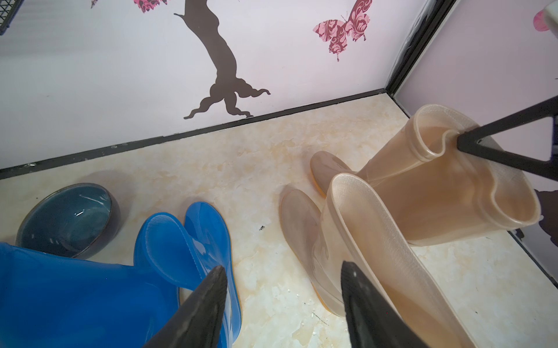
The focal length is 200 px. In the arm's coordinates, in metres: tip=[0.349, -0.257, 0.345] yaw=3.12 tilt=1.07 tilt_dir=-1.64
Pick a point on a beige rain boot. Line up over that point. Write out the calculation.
Beige rain boot: pixel (394, 265)
Going straight down, the gripper lands at: (265, 300)
Error right in the picture: about 0.121 m
Error up in the picture: about 0.021 m
Picture right, in the arm's axes = (cos(yaw), sin(yaw)) = (cos(3.12), sin(3.12)) = (-1.000, 0.022)
Picture up, in the arm's axes = (-sin(yaw), cos(yaw)) = (-0.022, -1.000)
Move = error right * picture right + error up * picture up = 0.121 * (-1.000, 0.022) + 0.021 * (-0.022, -1.000) = (-0.121, -0.018) m
Goal = tip + move = (0.349, -0.257) + (-0.121, -0.018) = (0.228, -0.275) m
Distance to move = sqrt((-0.121)^2 + (-0.018)^2) = 0.122 m
Lined up to begin with (within 0.02 m)? 0.122 >= 0.02, so no
